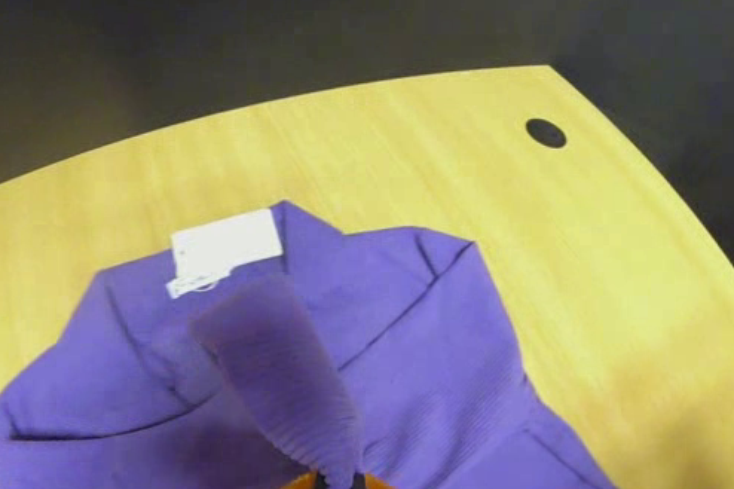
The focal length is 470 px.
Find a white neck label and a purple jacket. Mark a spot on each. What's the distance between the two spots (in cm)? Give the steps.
White neck label: pixel (225, 250), depth ≈ 38.8 cm
Purple jacket: pixel (431, 375), depth ≈ 34.5 cm
Offset in the image plane ≈ 19.8 cm
Depth offset = 38.8 - 34.5 = 4.3 cm
Straight-line distance = √(offset in the image plane² + depth offset²) = √(19.8² + 4.3²) = 20.3 cm
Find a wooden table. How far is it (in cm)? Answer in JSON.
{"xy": [611, 254], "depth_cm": 41.7}
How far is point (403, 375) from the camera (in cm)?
34.5
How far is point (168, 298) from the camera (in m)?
0.362
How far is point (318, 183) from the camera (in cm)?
43.6
